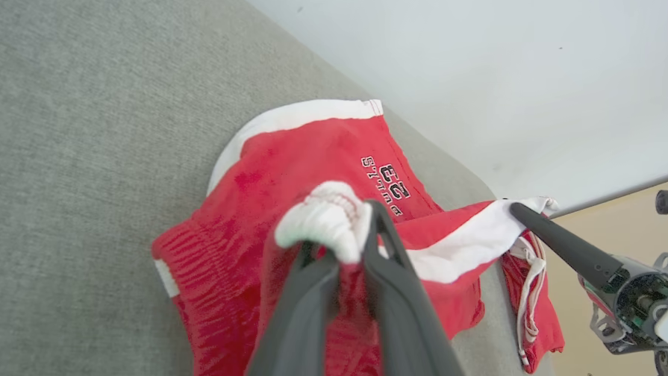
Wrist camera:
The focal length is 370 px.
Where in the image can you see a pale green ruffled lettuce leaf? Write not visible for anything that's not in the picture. not visible
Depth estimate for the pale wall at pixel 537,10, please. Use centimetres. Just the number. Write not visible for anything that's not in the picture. 55.3
